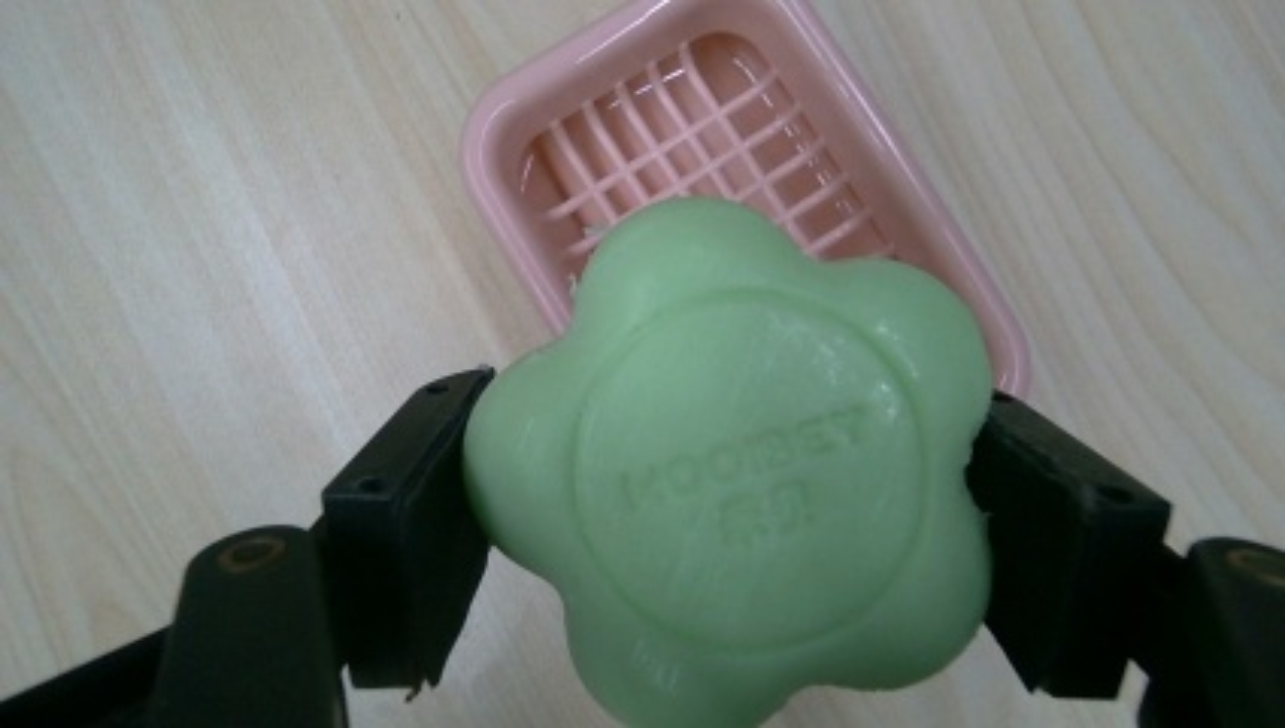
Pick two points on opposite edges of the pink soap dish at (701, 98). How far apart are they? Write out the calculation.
Actual size ≈ 10.3 cm
Edge pixels: (464, 135), (938, 201)
Size in pixels = √((938 − 464)² + (201 − 135)²) = 479 px
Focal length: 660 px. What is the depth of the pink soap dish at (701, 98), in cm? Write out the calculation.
Distance = focal length × actual size ÷ size in pixels = 660 × 10.3 ÷ 479 = 14.2 cm
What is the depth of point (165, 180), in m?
0.170
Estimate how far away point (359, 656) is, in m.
0.070
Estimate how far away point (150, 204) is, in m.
0.169
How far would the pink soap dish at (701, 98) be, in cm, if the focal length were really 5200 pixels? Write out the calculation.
Distance = focal length × actual size ÷ size in pixels = 5200 × 10.3 ÷ 479 = 111.8 cm
